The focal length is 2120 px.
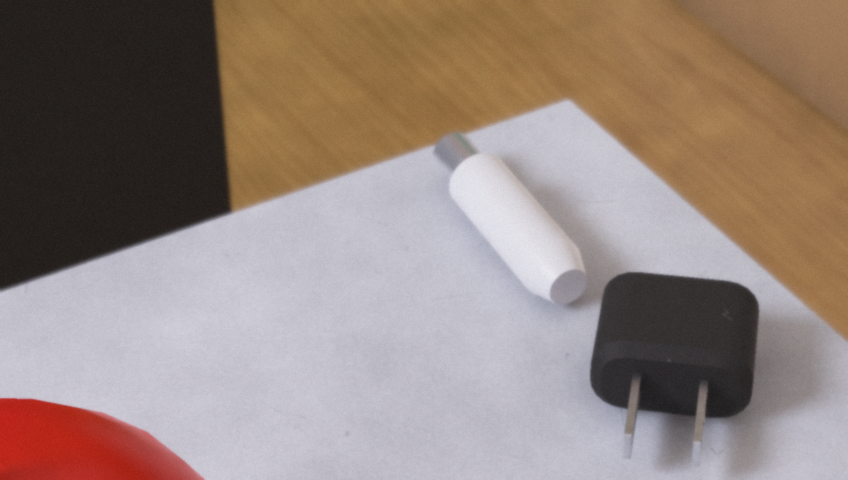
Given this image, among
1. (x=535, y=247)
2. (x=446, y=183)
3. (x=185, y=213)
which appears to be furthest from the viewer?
(x=185, y=213)

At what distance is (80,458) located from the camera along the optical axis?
0.30m

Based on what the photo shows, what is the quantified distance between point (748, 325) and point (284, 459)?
93 mm

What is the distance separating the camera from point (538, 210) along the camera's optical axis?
0.44 meters

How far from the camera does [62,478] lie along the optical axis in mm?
294

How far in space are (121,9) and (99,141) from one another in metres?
0.05

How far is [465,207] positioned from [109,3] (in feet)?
0.94

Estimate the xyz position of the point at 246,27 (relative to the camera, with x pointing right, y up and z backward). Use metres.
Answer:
(-0.157, 0.188, -1.875)

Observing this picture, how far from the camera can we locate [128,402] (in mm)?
416

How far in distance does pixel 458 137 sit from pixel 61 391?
4.20 inches

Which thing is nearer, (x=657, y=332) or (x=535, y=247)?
(x=657, y=332)

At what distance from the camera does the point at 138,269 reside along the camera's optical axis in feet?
1.48

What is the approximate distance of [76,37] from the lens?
70.6 cm

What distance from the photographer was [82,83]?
717mm

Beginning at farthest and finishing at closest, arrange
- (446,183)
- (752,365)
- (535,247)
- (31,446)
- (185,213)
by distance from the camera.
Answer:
(185,213) → (446,183) → (535,247) → (752,365) → (31,446)

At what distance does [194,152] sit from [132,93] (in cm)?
3.8

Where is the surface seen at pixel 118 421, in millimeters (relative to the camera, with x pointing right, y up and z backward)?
(-46, -27, -318)

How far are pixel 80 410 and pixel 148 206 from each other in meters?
0.45

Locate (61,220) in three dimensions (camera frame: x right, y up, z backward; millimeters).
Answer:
(-127, 7, -744)

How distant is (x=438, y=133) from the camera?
1739 millimetres

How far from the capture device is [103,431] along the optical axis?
0.31 metres

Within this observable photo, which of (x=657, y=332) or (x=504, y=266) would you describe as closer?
(x=657, y=332)

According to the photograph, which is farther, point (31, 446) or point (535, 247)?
point (535, 247)
